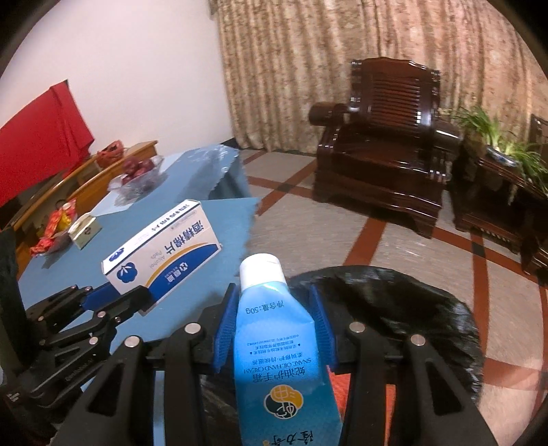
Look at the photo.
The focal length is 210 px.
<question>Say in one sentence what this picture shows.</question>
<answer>A robot's grippers are seen in a tiled room, with a white box and a blue container with a white cap near them, beside a table with a blue cloth and a black-lined bin, and a dark wooden armchair behind.</answer>
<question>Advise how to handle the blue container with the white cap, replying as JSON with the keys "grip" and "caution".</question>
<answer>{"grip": "hold it gently by the sides of its blue body", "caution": "avoid squeezing hard, as it may deform or leak"}</answer>
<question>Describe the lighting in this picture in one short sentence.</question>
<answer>The room is brightly lit, with darker areas inside the black-lined container.</answer>
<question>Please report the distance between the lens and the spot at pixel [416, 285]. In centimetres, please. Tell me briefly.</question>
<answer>21.9 centimetres, roughly.</answer>
